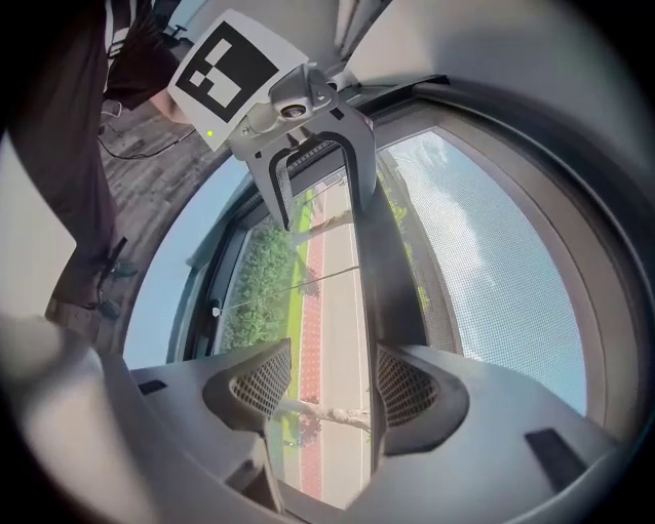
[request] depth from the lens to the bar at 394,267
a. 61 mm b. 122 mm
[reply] b.
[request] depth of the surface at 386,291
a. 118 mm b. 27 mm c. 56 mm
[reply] a.
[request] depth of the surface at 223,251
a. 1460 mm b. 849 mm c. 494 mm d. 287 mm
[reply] c.
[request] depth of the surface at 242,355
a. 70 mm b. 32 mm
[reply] a.
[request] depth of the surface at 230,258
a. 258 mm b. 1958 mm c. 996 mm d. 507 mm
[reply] d.
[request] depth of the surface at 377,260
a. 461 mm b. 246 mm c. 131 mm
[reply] c.
